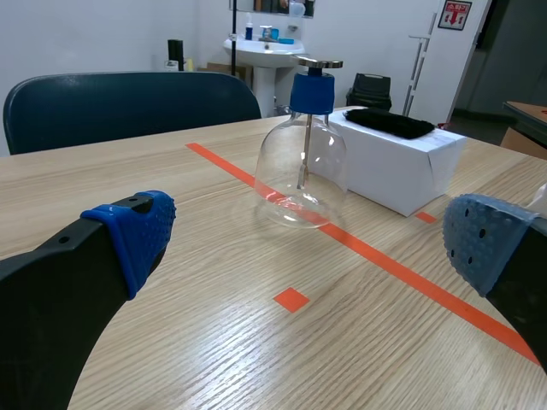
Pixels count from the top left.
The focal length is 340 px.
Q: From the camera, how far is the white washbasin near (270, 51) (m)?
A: 2.18 metres
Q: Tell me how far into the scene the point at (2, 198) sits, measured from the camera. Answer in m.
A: 0.33 metres
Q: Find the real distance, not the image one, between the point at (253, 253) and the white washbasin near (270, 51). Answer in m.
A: 2.17 metres
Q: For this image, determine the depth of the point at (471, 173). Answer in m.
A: 0.53 metres
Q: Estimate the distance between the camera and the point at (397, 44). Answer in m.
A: 2.41 metres
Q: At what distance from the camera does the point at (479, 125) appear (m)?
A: 3.92 metres
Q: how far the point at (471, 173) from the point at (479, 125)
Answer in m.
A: 4.08 metres
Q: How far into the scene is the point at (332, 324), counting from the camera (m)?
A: 0.24 metres
